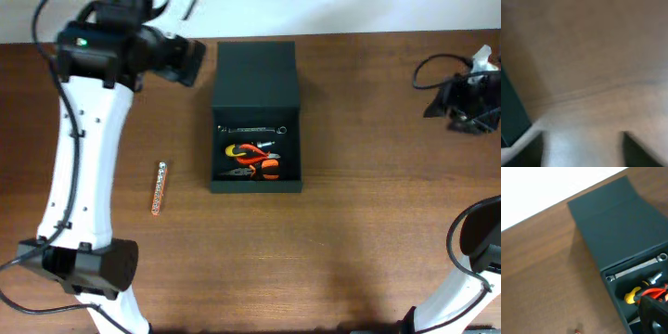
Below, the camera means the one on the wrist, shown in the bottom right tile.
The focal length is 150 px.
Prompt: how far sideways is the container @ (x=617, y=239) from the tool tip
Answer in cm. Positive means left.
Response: -11.6

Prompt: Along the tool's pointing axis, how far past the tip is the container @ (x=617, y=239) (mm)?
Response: 267

